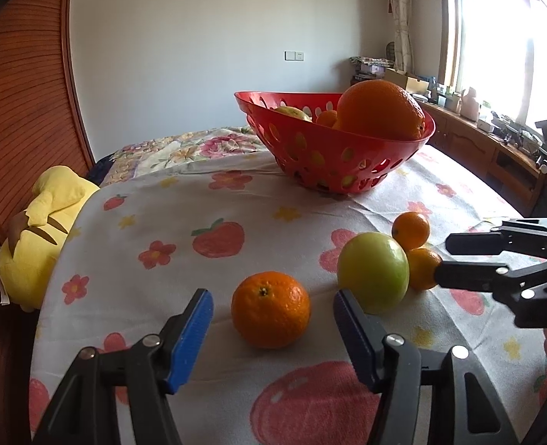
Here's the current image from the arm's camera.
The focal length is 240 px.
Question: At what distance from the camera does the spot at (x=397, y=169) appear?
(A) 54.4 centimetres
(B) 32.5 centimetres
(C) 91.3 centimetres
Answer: (B) 32.5 centimetres

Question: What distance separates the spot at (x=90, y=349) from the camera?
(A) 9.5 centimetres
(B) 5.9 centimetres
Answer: (B) 5.9 centimetres

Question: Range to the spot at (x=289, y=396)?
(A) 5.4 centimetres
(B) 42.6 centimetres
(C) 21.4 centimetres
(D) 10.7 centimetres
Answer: (D) 10.7 centimetres

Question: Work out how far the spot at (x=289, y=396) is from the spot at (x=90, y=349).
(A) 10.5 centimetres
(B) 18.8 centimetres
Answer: (A) 10.5 centimetres

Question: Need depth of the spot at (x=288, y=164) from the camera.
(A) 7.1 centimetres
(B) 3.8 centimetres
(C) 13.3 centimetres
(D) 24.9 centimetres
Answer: (D) 24.9 centimetres

